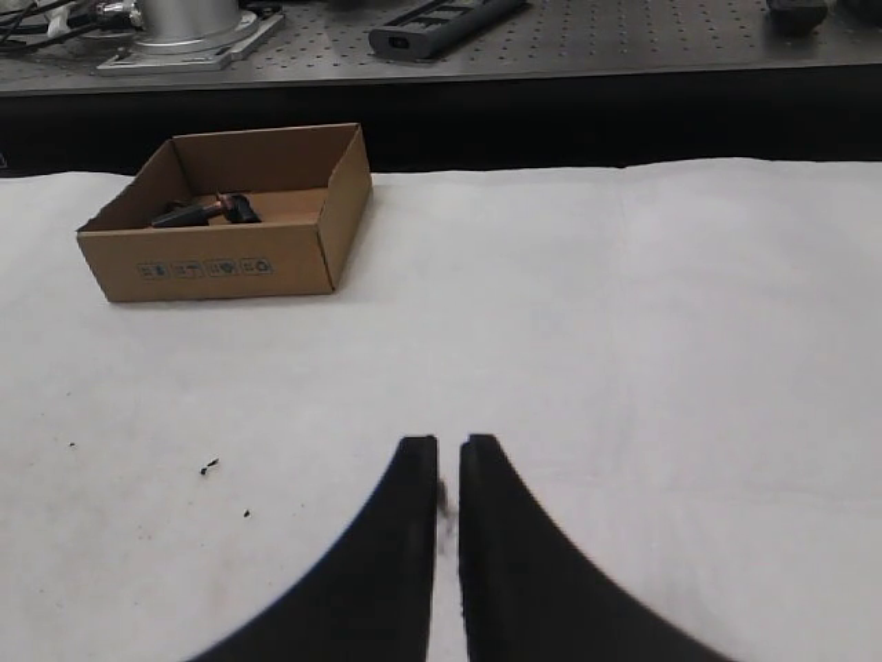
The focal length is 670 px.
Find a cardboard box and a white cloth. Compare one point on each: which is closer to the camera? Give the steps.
Cardboard box: at (305, 175), depth ≈ 51.6 cm
White cloth: at (659, 331), depth ≈ 36.2 cm
Compare the depths: 36.2 < 51.6
Closer: white cloth
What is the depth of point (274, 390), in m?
0.35
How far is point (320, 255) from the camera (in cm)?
39.5
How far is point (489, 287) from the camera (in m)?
0.41
